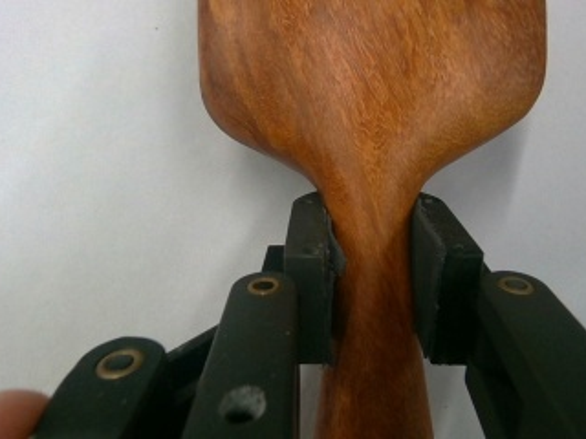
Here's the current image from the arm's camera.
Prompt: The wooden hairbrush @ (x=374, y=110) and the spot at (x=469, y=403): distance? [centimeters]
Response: 8.0

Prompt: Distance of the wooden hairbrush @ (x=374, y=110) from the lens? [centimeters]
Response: 7.6

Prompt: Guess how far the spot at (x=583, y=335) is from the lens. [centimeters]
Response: 5.5

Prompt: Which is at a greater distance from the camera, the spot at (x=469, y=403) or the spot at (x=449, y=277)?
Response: spot at (x=469, y=403)

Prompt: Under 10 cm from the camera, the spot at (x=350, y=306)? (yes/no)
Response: Yes.

